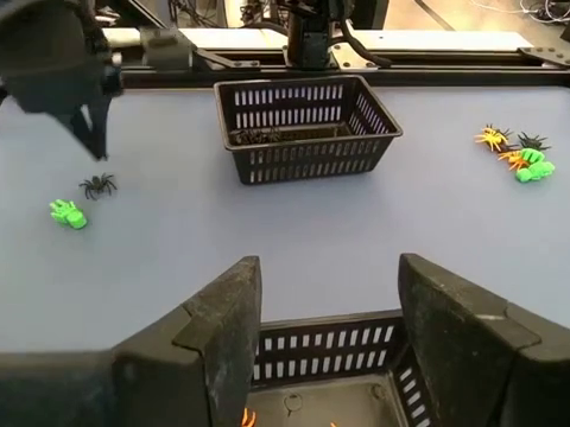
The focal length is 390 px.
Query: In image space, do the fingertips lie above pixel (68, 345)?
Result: Yes.
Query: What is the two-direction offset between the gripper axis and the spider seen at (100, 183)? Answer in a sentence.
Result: Go 0.184 meters to the left and 0.041 meters down.
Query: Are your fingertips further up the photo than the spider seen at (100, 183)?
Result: No.
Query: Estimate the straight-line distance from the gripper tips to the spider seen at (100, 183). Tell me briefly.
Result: About 0.305 meters.
